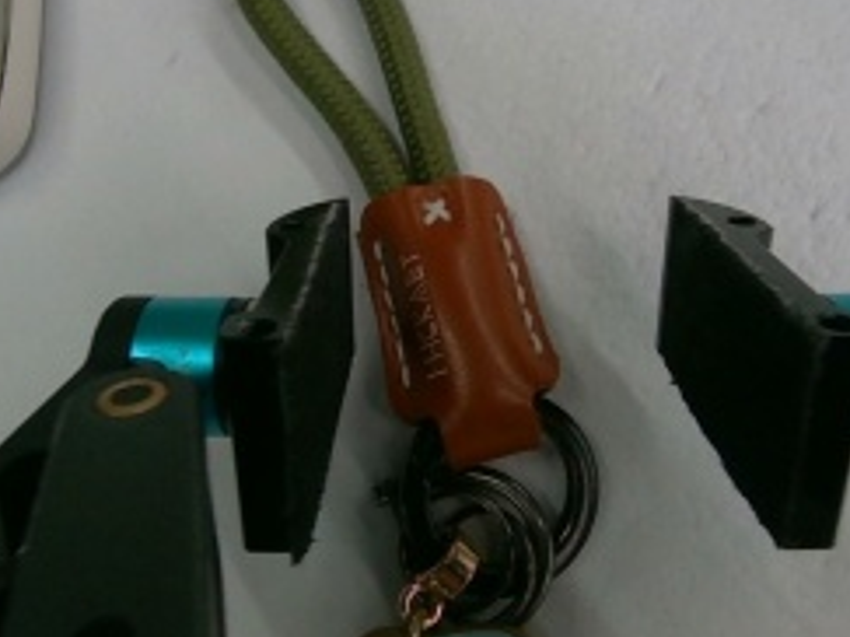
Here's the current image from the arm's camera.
Roughly how long would you say the brown leather tag is in centimetres? Format: JSON
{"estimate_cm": 3.9}
Would the brown leather tag go between two walls 5.2 cm apart? Format: JSON
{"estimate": true}
